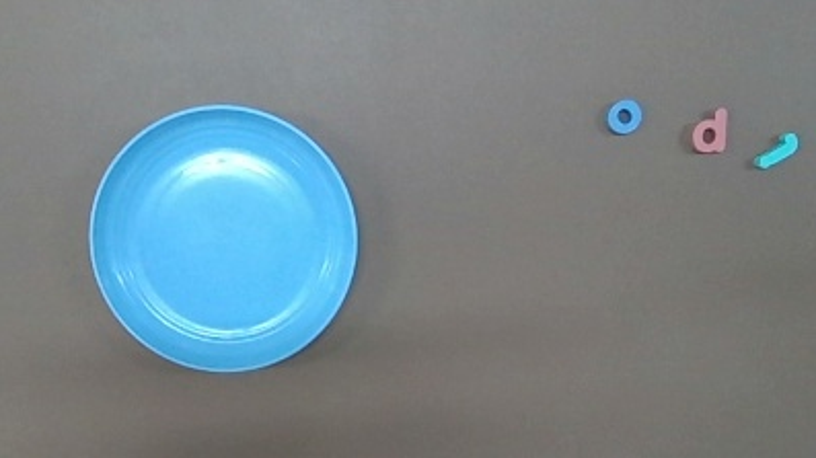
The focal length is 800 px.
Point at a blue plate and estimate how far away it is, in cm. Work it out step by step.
Location: (225, 237)
Endpoints: (89, 239), (358, 239)
Size in the image = 358 − 89 = 269 px
Real size ≈ 19.8 cm
Depth = focal length × real size / size in the image = 800 × 19.8 / 269 = 58.9 cm
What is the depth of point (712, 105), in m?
0.59
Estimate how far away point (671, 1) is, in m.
0.58
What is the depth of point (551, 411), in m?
0.64
